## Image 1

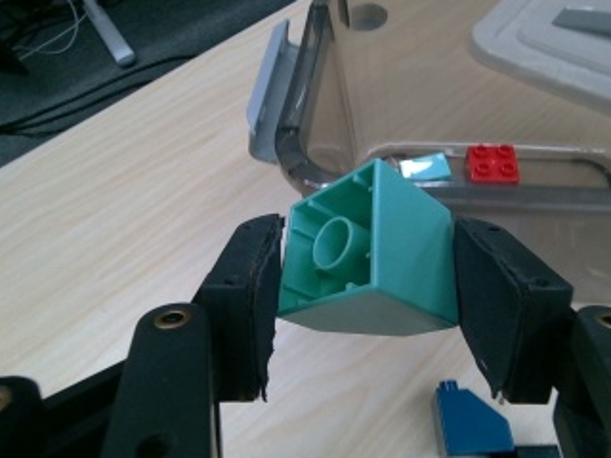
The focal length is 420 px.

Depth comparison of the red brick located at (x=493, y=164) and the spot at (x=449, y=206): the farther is the red brick located at (x=493, y=164).
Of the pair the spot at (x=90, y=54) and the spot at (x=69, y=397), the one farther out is the spot at (x=90, y=54).
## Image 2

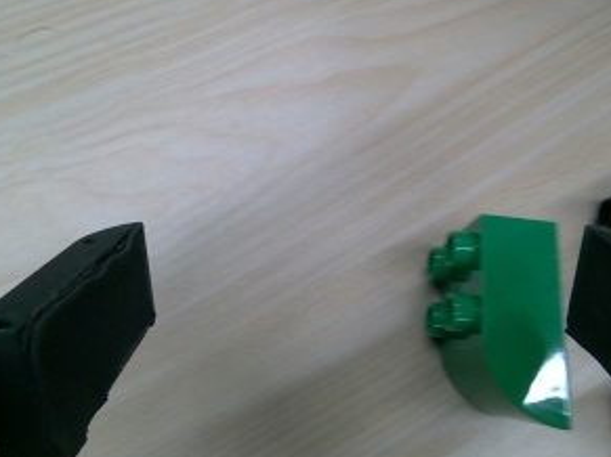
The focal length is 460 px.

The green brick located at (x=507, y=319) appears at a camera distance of 0.11 m.
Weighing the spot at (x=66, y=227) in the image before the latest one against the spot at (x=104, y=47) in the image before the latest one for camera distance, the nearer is the spot at (x=66, y=227) in the image before the latest one.
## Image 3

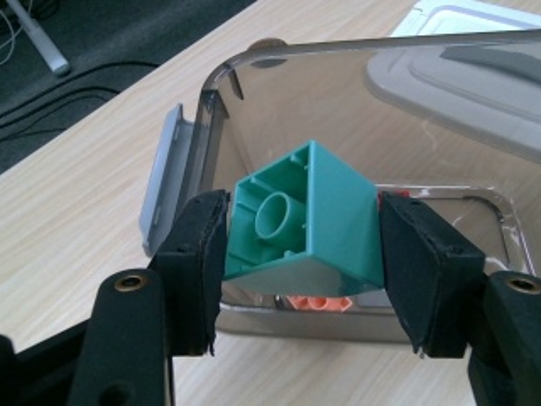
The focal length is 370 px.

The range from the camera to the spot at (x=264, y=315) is 0.14 m.
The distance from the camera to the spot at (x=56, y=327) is 0.28 m.
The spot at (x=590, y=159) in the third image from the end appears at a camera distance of 0.30 m.
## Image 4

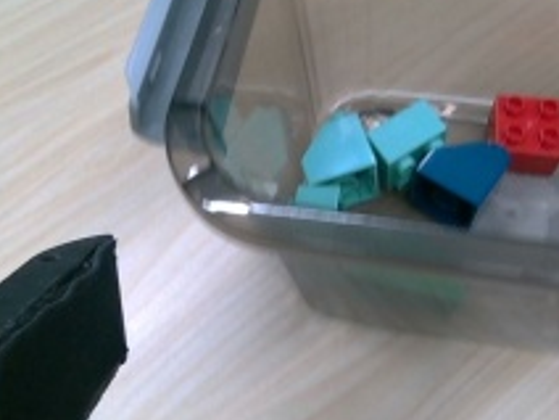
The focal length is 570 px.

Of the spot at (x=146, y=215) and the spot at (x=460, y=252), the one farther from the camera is the spot at (x=146, y=215).
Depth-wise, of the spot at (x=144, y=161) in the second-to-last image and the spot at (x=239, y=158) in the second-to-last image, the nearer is the spot at (x=239, y=158) in the second-to-last image.
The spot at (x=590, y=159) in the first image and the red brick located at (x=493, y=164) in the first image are 0.08 m apart.
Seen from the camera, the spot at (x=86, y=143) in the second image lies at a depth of 0.15 m.
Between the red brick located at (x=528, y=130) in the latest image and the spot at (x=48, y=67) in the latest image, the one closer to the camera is the red brick located at (x=528, y=130) in the latest image.
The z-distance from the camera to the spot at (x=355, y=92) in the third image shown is 0.24 m.
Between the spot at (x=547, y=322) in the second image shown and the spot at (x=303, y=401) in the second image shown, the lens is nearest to the spot at (x=547, y=322) in the second image shown.
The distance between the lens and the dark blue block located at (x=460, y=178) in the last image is 0.24 m.
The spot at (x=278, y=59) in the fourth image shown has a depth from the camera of 0.22 m.
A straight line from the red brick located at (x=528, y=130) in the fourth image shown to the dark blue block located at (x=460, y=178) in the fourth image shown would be 0.05 m long.
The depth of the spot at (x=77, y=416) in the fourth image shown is 0.08 m.
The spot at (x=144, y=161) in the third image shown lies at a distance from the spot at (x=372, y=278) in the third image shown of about 0.31 m.
